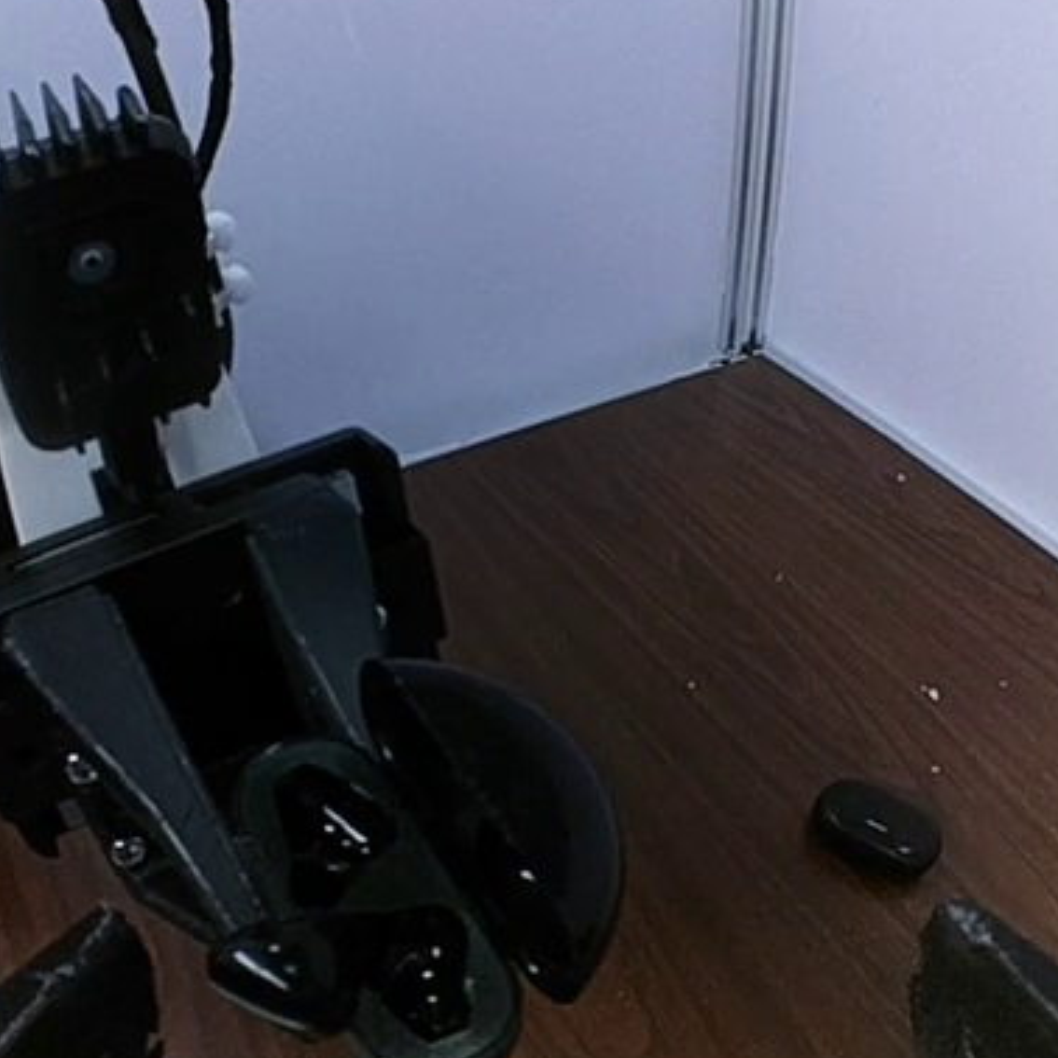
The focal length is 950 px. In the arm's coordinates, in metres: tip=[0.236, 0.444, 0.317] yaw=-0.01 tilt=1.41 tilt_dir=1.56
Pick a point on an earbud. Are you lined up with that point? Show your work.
Earbud: pixel (256, 978)
Spot straight below the gripper: (535, 975)
Offset right in the image ≈ -0.028 m
Offset up in the image ≈ -0.005 m
Image right, in the arm's axes = (cos(yaw), sin(yaw)) = (cos(-0.01), sin(-0.01)) = (1.000, -0.010)
Image up, in the arm's axes = (-sin(yaw), cos(yaw)) = (0.010, 1.000)
Move = offset right · image right + offset up · image up = -0.028 · (1.000, -0.010) + (-0.005) · (0.010, 1.000) = (-0.028, -0.005) m
Target = tip + move = (0.236, 0.444) + (-0.028, -0.005) = (0.208, 0.439) m
Length of the move = √((-0.028)² + (-0.005)²) = 0.028 m
Lined up (within 0.02 m)? 0.028 ≥ 0.02, so no
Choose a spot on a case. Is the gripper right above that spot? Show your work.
Case: pixel (426, 925)
Spot straight below the gripper: (535, 975)
Offset right in the image ≈ -0.013 m
Offset up in the image ≈ 0.008 m
Image right, in the arm's axes = (cos(yaw), sin(yaw)) = (cos(-0.01), sin(-0.01)) = (1.000, -0.010)
Image up, in the arm's axes = (-sin(yaw), cos(yaw)) = (0.010, 1.000)
Move = offset right · image right + offset up · image up = -0.013 · (1.000, -0.010) + 0.008 · (0.010, 1.000) = (-0.013, 0.008) m
Target = tip + move = (0.236, 0.444) + (-0.013, 0.008) = (0.223, 0.452) m
Length of the move = √((-0.013)² + 0.008²) = 0.015 m
Lined up (within 0.02 m)? 0.015 < 0.02, so yes
